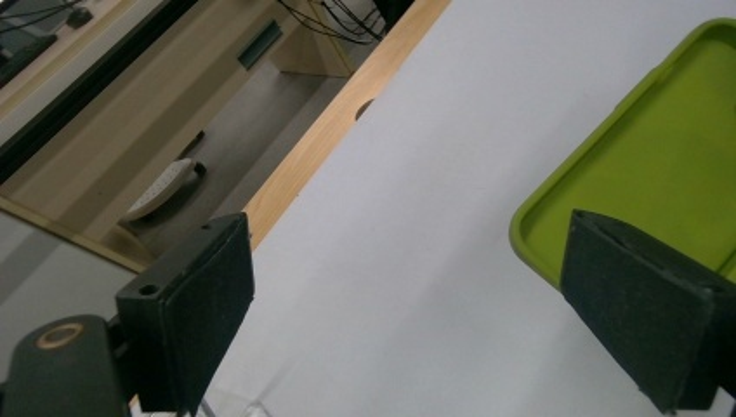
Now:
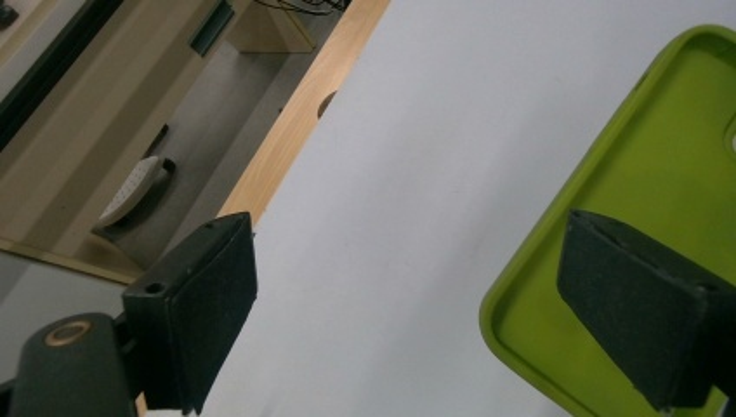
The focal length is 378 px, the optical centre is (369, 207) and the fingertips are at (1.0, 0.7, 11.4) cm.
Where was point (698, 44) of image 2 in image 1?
[716, 36]
